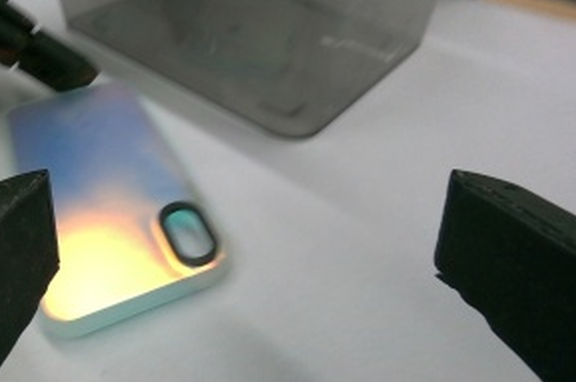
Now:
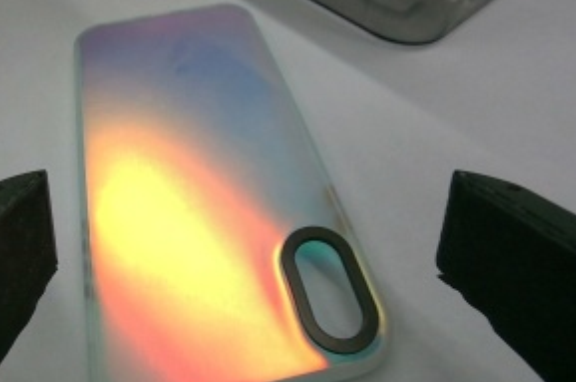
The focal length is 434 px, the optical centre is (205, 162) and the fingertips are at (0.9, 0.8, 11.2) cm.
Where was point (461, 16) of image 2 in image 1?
[334, 113]
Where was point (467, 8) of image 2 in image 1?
[338, 106]
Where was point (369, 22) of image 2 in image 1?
[265, 121]
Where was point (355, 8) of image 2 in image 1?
[255, 111]
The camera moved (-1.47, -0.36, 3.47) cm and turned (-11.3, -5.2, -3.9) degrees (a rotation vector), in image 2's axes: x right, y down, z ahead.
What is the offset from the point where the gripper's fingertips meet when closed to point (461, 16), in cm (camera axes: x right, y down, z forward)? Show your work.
Match in image 1: (334, 113)
Lens distortion: small
Corrected for the turn = (334, 113) rotated by (11.3, 5.2, 3.9) degrees = (391, 31)
Shift in x = 391 - 461 = -70 px
Pixels from centre = 391 - 205 = 186 px
Depth = (focal length × move right - pixels from centre × move ahead) / shift = (434 × (-1.47) - 186 × 3.47) / (-70) = (-637.98 - 645.42) / (-70) = -1283.4 / (-70) = 18.3 cm
Right of the camera = (x - centre x) × depth / focal length = (461 - 205) × 18.3 / 434 = 10.8 cm
Down from the camera = (y - centre y) × depth / focal length = (16 - 162) × 18.3 / 434 = -6.2 cm
Offset = (right, down, depth) - fingertips = (10.8, -6.2, 18.3) - (0.9, 0.8, 11.2) = (9.9, -7.0, 7.1) cm
Between the fingers? no
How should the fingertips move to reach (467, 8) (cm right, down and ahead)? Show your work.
Match in image 1: (338, 106)
Lens distortion: small
Corrected for the turn = (338, 106) rotated by (11.3, 5.2, 3.9) degrees = (397, 24)
Shift in x = 397 - 467 = -70 px
Pixels from centre = 397 - 205 = 192 px
Depth = (focal length × move right - pixels from centre × move ahead) / shift = (434 × (-1.47) - 192 × 3.47) / (-70) = (-637.98 - 666.24) / (-70) = -1304.22 / (-70) = 18.6 cm
Right of the camera ≈ 11.4 cm
Down from the camera ≈ -6.7 cm
Offset = (right, down, depth) - fingertips = (11.4, -6.7, 18.6) - (0.9, 0.8, 11.2) = (10.5, -7.5, 7.4) cm
Between the fingers? no
